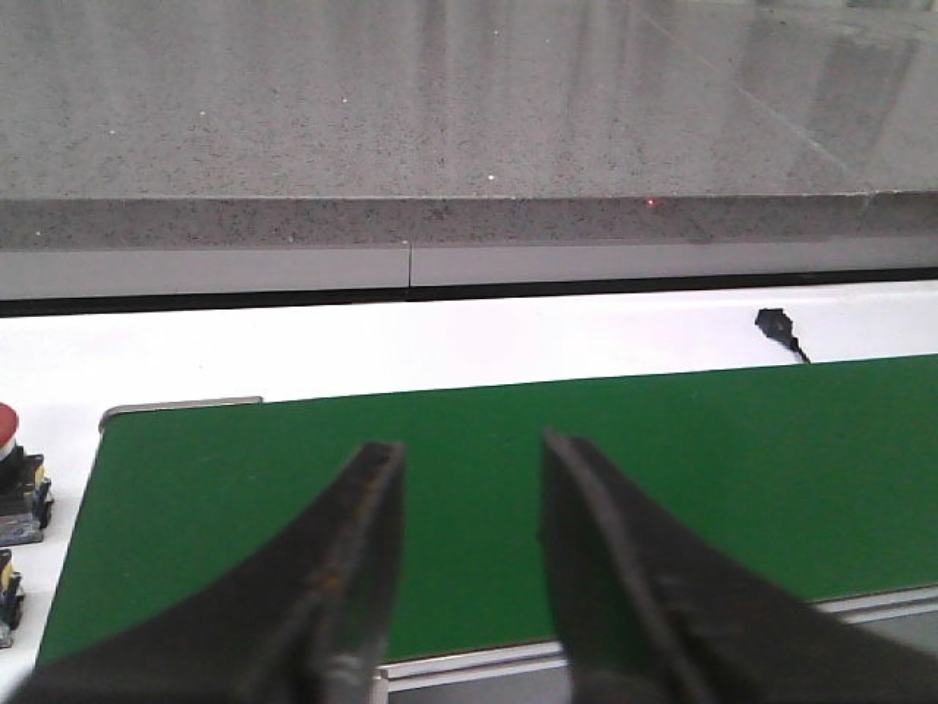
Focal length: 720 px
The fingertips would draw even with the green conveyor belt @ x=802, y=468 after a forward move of 0.231 m.
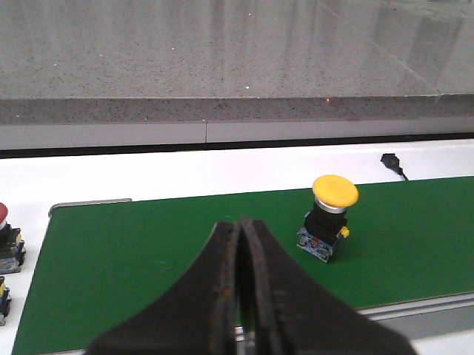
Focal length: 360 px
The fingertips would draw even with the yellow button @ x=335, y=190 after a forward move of 0.190 m.
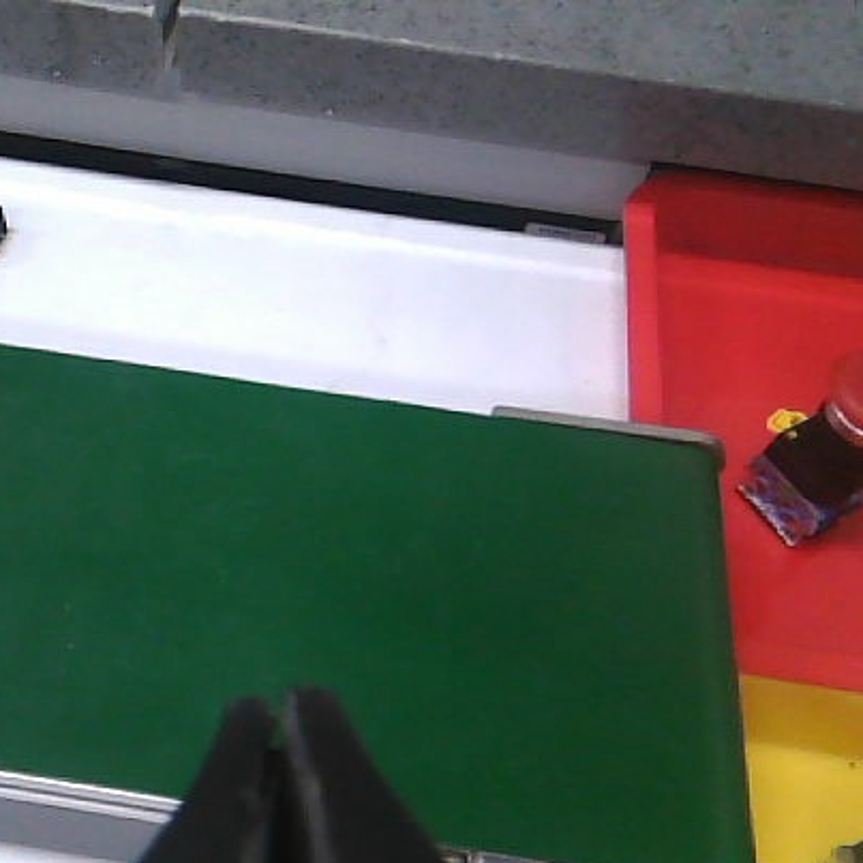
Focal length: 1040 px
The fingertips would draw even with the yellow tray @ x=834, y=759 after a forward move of 0.209 m.
